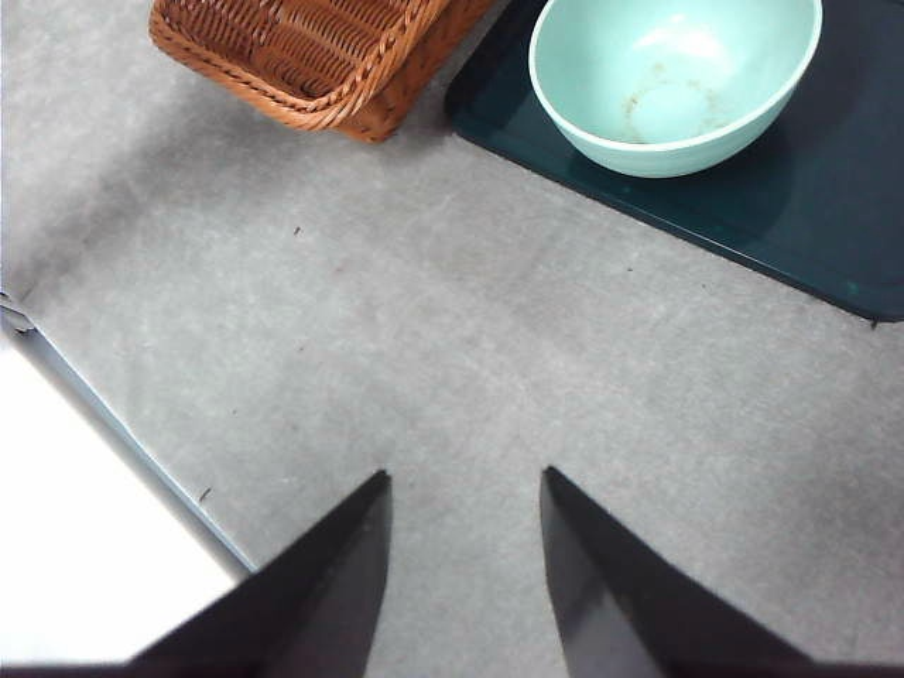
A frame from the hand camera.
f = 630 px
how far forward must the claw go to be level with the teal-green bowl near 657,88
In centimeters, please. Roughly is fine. 25 centimeters
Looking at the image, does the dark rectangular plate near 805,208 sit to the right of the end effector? yes
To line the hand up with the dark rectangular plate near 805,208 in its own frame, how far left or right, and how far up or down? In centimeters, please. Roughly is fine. right by 15 centimeters, up by 2 centimeters
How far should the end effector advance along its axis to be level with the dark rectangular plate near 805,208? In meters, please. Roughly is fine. 0.18 meters
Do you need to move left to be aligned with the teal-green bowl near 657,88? no
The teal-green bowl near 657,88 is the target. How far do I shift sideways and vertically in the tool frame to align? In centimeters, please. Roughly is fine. right by 10 centimeters, up by 7 centimeters
